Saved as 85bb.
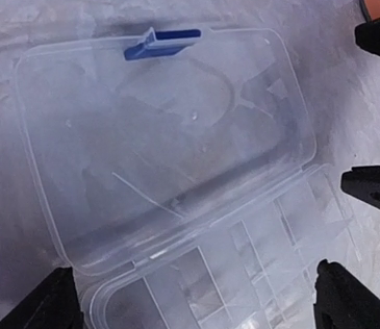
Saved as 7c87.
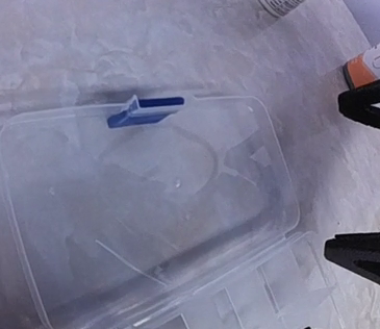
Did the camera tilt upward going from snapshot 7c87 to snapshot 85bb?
no
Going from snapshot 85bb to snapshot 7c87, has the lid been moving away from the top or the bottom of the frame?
the top
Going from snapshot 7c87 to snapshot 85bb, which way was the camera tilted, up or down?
down
